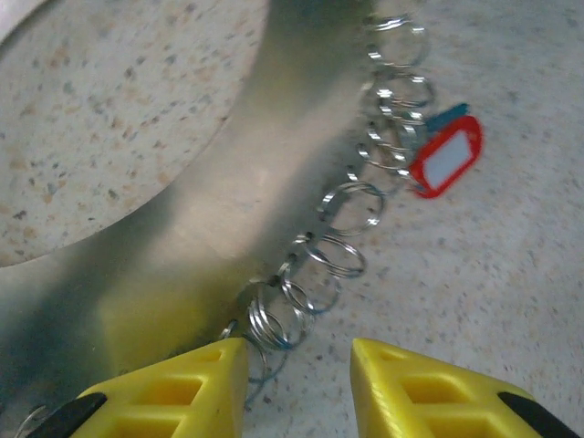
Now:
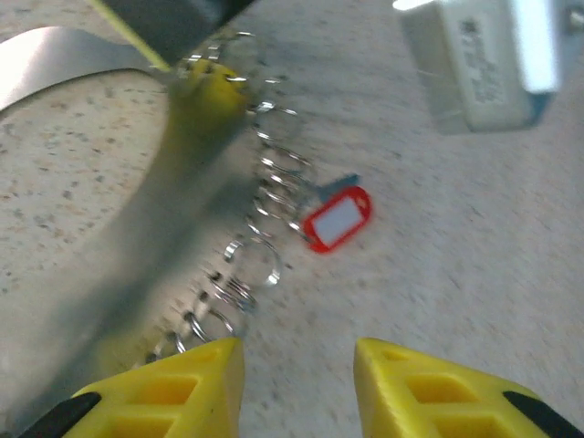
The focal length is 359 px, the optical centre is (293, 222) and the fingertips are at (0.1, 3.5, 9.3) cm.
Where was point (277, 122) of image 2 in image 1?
[401, 39]
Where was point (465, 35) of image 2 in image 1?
out of view
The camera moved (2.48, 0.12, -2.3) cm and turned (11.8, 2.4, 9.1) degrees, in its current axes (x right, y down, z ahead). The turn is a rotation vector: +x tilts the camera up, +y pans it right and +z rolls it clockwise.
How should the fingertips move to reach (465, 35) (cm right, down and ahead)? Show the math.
Same point in image 1: out of view, so can't triangulate
Estimated depth ≈ 7.7 cm
Right of the camera = (x − centre x) × depth / focal length = (465 − 293) × 7.7 / 359 = 3.7 cm
Down from the camera = (y − centre y) × depth / focal length = (35 − 222) × 7.7 / 359 = -4.0 cm
Offset = (right, down, depth) − fingertips = (3.7, -4.0, 7.7) − (0.1, 3.5, 9.3) = (3.6, -7.5, -1.6) cm
Between the fingers? no
